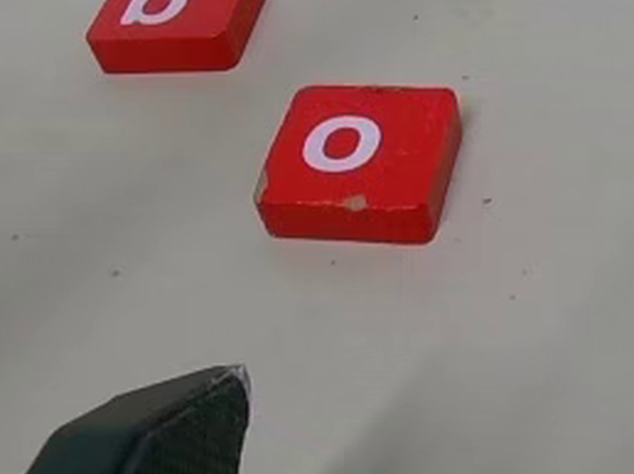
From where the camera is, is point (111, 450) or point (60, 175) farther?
point (60, 175)

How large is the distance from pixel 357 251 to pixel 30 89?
0.282 feet

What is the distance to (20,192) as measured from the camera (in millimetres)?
184

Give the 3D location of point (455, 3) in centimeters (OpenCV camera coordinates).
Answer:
(2.8, -4.7, 19.5)

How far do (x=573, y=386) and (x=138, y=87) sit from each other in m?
0.11

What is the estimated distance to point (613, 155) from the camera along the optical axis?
158mm

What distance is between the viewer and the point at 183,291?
0.16 m

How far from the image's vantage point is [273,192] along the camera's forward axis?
0.521 feet

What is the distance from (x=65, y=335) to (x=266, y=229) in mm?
35

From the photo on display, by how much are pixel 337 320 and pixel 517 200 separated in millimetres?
36

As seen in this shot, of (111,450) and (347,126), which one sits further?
(347,126)

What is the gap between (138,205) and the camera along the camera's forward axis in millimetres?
175

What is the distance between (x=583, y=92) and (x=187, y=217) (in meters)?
0.07

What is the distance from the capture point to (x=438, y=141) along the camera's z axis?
0.16 m

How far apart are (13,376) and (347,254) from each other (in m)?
0.05

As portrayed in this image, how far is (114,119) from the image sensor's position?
0.20 metres

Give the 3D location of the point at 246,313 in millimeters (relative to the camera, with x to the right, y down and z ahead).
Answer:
(-10, 12, 152)

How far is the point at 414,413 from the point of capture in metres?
0.13

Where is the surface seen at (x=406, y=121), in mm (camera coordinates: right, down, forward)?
(15, -19, 163)

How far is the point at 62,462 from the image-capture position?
0.08 m
